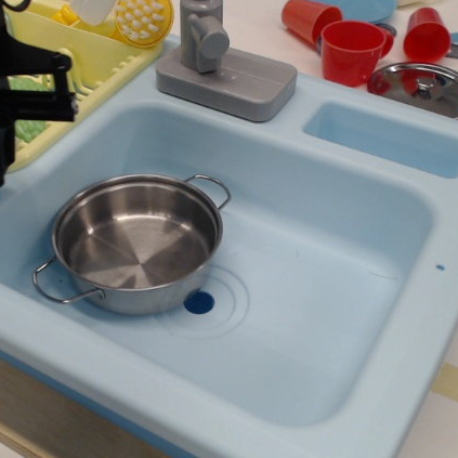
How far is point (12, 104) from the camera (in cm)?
29.7
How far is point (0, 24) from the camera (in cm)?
30.3
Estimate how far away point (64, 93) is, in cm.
29.5
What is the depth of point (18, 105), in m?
0.297
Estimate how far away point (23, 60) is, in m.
0.286
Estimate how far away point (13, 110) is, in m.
0.299
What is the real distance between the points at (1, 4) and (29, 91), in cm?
4.2
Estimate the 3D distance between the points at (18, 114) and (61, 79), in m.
0.028
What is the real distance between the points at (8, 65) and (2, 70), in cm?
0.4
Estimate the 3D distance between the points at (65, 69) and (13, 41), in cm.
3.4
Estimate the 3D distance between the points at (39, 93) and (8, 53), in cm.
2.2
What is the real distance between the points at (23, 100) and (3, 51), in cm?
2.2
